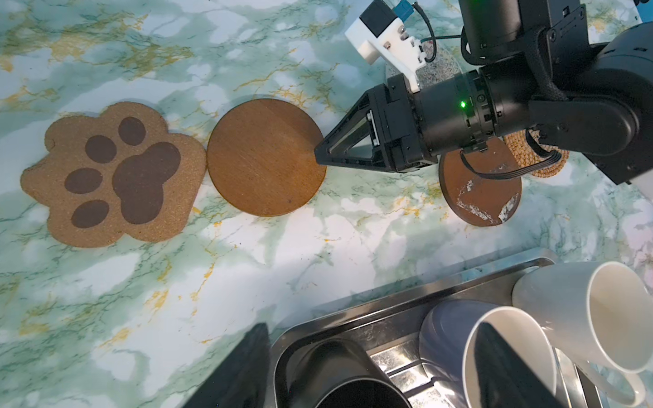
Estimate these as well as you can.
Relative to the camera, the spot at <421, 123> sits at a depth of 22.9 cm.
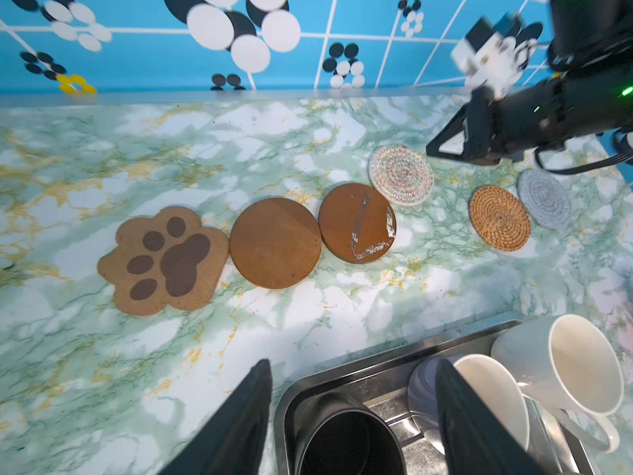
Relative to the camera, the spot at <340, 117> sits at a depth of 42.9 cm.
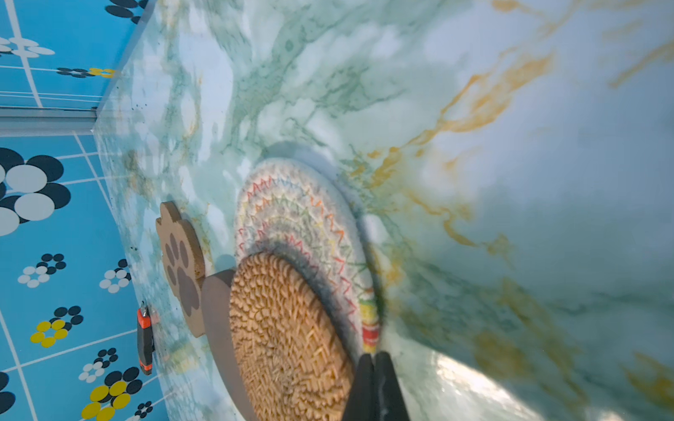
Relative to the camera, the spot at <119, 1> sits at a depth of 28.4 cm.
